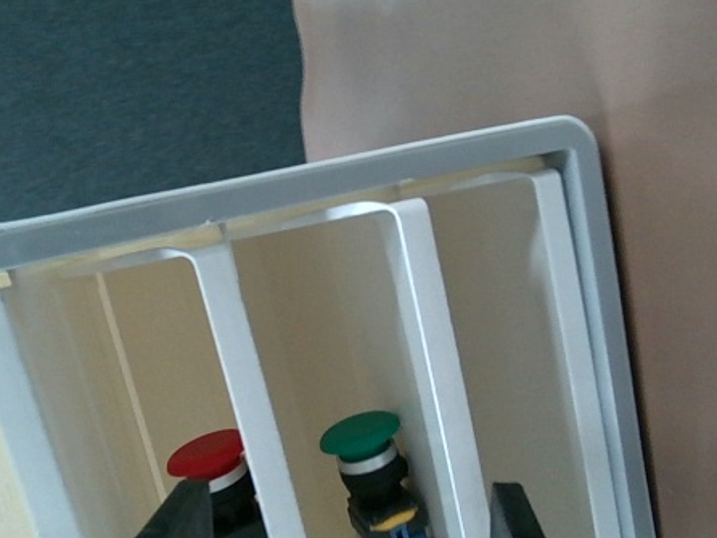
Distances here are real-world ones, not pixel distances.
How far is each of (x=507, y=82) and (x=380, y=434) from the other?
17.7 cm

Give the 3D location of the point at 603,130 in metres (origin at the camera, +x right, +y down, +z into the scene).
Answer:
(0.098, -0.055, 0.245)

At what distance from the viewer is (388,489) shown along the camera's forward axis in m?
0.282

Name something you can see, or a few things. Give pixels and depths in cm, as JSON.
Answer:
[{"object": "green-capped button", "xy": [364, 447], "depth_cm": 27.9}, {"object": "red-capped button", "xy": [211, 466], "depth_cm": 28.2}]

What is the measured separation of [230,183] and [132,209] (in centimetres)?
3.0

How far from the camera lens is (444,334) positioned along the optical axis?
22.0 centimetres

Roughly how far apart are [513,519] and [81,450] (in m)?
0.170

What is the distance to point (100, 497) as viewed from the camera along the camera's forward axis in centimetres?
24.5

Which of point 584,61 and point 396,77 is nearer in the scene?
point 584,61

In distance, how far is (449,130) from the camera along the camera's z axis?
0.365 metres

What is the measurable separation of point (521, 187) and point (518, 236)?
23 millimetres

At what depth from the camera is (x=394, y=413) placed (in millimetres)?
288

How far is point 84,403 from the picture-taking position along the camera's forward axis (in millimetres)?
274

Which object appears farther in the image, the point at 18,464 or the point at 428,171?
the point at 428,171

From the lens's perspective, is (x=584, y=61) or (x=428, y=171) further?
(x=584, y=61)

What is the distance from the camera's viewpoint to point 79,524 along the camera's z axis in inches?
7.80

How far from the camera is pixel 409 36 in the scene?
0.386 metres

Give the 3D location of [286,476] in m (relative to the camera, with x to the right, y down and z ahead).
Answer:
(-0.025, 0.072, 0.213)
